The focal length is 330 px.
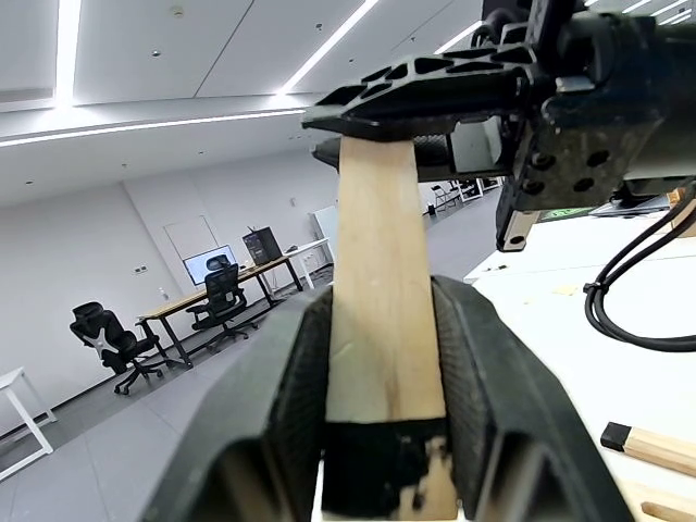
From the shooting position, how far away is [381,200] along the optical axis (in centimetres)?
10.4

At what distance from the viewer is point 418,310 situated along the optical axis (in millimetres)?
84

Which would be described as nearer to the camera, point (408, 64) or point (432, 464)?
point (432, 464)

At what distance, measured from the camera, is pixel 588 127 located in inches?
4.50

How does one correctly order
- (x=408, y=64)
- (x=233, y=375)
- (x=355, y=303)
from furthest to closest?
(x=408, y=64), (x=355, y=303), (x=233, y=375)

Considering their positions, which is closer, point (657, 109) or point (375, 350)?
point (375, 350)

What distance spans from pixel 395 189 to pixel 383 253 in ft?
0.081

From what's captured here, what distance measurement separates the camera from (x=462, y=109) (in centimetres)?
11.6

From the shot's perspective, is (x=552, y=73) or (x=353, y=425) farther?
(x=552, y=73)

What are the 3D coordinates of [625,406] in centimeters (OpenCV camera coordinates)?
(25.9, 12.6, 32.2)

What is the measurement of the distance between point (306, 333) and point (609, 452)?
0.343 meters

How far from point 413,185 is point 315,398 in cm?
7.1

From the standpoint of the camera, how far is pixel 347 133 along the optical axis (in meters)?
0.117

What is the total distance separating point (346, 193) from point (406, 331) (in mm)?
49

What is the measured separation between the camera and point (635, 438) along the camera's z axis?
0.903ft

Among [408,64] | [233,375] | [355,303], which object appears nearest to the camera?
[233,375]

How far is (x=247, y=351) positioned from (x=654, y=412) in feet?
1.282

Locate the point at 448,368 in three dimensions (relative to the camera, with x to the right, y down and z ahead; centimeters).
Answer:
(1.9, 2.0, 7.3)

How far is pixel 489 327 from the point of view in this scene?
0.215ft

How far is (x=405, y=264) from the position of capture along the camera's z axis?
3.60 inches

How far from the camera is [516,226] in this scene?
0.151 meters

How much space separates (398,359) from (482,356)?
0.075 feet

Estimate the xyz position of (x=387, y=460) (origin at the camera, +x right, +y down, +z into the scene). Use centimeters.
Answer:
(0.5, 3.9, 7.0)
